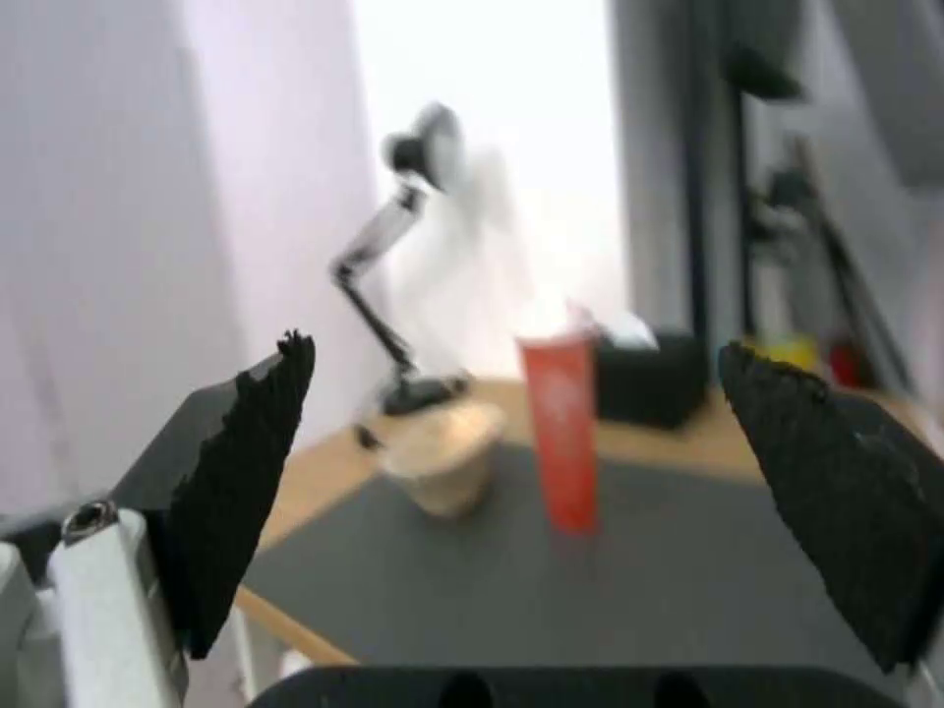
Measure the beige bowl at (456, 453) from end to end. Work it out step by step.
Actual size ~ 14.0 cm
Opposite edges: (418, 419), (488, 483)
Apparent size = sqrt((488 - 418)**2 + (483 - 419)**2) = 95 px
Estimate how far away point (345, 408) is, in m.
1.397
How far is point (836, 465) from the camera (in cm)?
8.4
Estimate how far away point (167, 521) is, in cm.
7.2
